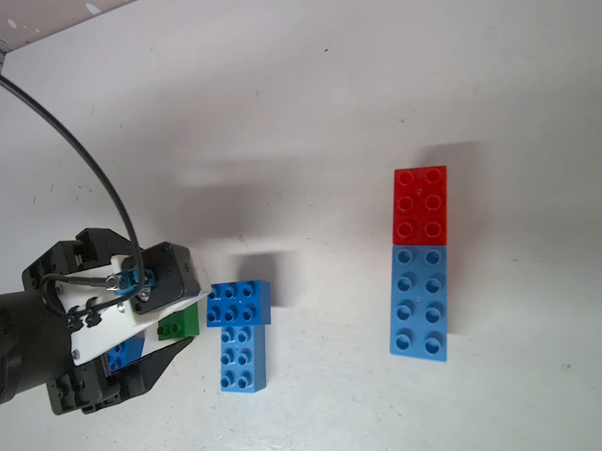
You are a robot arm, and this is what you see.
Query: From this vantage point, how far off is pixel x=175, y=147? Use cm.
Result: 35 cm from the camera.
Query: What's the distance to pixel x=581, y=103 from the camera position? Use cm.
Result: Approximately 22 cm.
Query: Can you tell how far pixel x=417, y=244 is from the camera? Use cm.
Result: Roughly 20 cm.
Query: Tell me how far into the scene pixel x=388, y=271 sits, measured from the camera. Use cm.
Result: About 24 cm from the camera.
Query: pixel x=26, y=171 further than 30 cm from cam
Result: Yes
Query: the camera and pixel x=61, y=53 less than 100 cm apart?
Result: Yes
